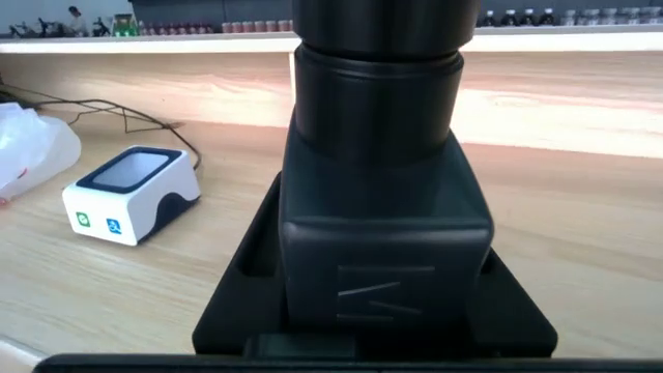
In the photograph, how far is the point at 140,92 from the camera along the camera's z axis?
752 millimetres

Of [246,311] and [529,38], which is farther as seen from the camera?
[529,38]

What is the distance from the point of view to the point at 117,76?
75.3cm

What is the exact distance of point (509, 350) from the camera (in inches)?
2.49

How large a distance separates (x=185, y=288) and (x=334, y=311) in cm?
28.0

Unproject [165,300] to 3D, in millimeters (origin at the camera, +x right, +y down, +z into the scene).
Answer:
(-142, 101, 293)

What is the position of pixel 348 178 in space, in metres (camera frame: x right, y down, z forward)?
(0.004, -0.001, 0.062)

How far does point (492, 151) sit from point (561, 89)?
119mm

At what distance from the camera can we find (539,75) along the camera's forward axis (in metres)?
0.461

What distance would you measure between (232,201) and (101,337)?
0.200 m

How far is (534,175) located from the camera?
17.22 inches

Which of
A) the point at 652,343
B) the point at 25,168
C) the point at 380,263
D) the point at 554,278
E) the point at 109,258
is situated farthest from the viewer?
the point at 25,168

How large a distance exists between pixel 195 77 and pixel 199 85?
0.017m

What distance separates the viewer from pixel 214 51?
0.522 metres

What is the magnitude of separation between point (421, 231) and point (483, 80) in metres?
0.507

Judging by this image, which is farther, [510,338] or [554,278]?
[554,278]

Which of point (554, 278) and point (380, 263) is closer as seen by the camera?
point (380, 263)

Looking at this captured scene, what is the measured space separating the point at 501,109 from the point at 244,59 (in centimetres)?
44.7

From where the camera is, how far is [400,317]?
0.214 feet

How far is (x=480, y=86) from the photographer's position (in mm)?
494

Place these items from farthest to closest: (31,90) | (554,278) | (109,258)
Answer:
(31,90), (109,258), (554,278)

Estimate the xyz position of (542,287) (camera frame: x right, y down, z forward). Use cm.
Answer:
(18.2, 8.7, 28.5)

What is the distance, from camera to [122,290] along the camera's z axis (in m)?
0.305
